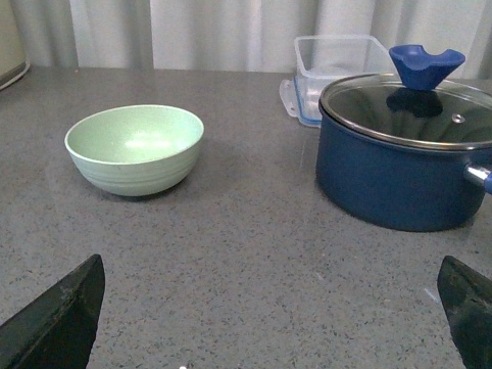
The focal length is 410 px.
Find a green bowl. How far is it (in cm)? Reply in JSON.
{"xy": [135, 149], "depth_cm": 45.8}
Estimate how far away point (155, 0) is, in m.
0.711
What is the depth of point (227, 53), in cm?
77.0
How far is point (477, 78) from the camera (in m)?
0.759
